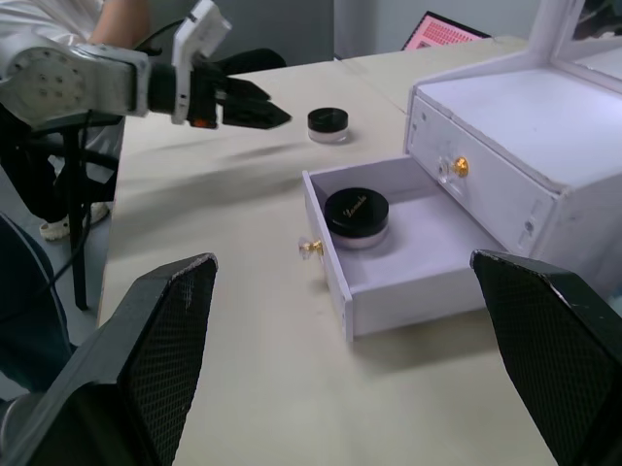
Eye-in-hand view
Question: Find which of the spot at (608, 142) and the spot at (329, 149) lies farther from the camera.
Answer: spot at (329, 149)

Question: Find which of the spot at (86, 100) and the spot at (291, 174) lies farther from the camera.
Answer: spot at (291, 174)

Question: Find which of the spot at (223, 203) and the spot at (567, 116) lies farther from the camera.
Answer: spot at (223, 203)

Question: Range to the spot at (173, 89)? In centimetres, please. Number only.
Answer: 37.2

Question: How far off is the spot at (86, 100) from the spot at (223, 203)? In centimetres, please. Number only.
Answer: 15.6

